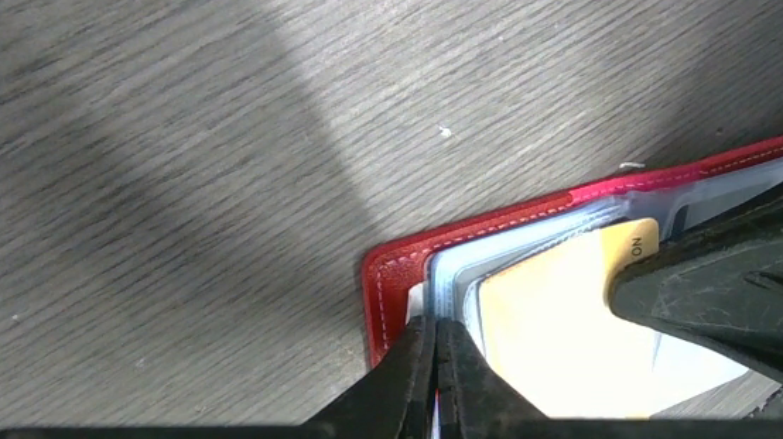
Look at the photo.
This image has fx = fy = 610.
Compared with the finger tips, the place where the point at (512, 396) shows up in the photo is lower.
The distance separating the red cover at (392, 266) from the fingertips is 2 cm.
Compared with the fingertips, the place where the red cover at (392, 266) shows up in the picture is higher.
